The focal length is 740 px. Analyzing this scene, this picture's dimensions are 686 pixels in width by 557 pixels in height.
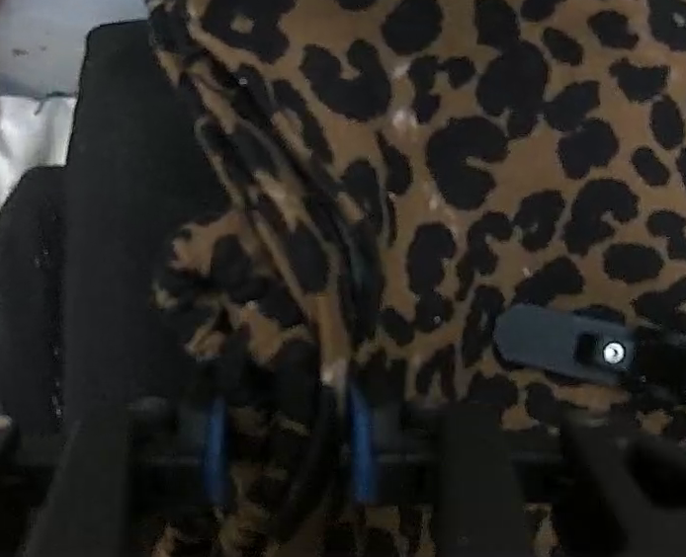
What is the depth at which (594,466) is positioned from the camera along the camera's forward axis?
8.1 centimetres

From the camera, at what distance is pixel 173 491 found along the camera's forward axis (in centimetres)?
9.5

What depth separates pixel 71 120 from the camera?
0.24m

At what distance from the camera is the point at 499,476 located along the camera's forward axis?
83 mm

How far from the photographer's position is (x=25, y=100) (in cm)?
23.6

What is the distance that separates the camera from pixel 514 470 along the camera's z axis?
0.277 ft

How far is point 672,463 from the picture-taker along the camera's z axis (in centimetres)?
8.2

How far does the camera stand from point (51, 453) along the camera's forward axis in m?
0.09

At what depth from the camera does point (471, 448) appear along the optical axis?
90 mm
